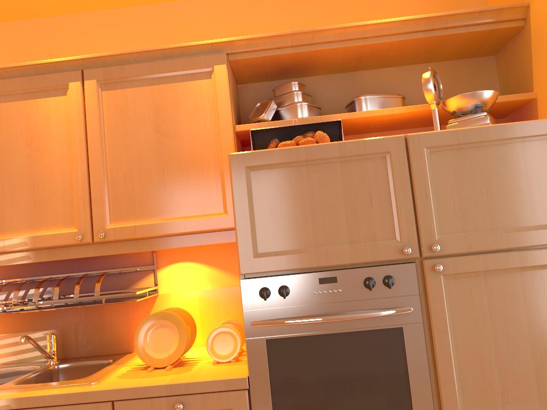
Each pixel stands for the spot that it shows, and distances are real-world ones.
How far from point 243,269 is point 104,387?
2.01ft

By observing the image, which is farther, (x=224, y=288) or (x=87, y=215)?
(x=224, y=288)

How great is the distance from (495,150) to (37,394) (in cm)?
172

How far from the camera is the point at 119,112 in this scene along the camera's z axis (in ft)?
6.32

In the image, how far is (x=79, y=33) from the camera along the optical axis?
2.31m

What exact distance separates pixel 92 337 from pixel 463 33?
2.07 metres

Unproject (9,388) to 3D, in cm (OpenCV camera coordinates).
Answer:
(-92, 64, 165)

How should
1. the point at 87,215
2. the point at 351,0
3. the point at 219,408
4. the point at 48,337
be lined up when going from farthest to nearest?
the point at 351,0
the point at 48,337
the point at 87,215
the point at 219,408

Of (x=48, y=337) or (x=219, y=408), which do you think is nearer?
(x=219, y=408)

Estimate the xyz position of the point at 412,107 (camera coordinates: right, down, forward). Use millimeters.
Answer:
(551, -390, 1885)

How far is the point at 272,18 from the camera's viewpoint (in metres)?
2.26

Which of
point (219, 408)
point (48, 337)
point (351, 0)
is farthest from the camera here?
point (351, 0)

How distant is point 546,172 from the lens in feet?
5.09

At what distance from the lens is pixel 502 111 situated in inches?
79.6

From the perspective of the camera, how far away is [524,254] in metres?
1.52

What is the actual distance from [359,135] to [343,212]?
725 mm

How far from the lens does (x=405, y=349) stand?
4.99ft

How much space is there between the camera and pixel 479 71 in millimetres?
2185

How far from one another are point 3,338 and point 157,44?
1554mm

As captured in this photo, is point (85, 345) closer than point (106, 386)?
No

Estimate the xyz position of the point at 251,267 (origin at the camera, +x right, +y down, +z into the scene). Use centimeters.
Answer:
(-7, 21, 156)

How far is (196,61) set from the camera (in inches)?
75.4

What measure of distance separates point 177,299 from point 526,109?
5.61 ft
